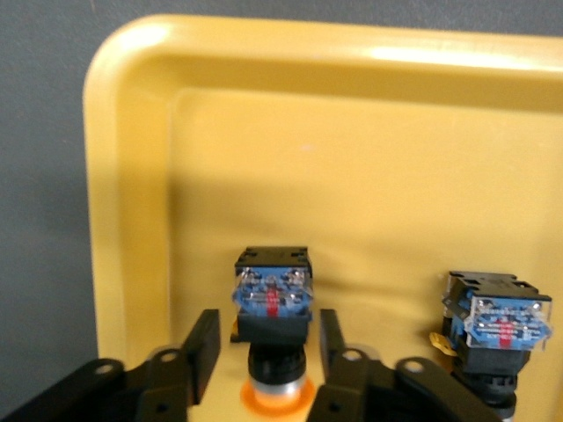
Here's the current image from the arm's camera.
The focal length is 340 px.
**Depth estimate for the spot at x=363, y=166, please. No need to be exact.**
6 in

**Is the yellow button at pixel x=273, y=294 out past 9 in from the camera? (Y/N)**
N

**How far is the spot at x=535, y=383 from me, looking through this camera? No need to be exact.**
7 in

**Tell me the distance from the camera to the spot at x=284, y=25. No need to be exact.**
5 in

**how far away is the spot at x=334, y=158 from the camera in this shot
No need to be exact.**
6 in

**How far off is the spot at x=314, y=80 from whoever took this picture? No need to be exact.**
6 in

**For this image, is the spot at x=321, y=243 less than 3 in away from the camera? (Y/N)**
N

